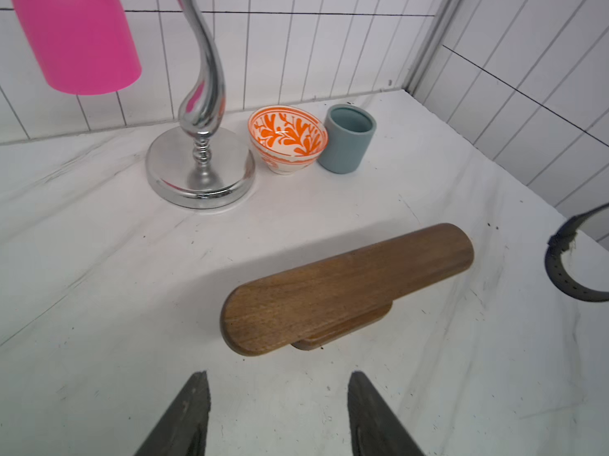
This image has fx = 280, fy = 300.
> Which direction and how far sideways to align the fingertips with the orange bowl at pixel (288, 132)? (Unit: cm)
right: 2.4 centimetres
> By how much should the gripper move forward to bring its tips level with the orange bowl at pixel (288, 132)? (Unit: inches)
around 15.0 inches
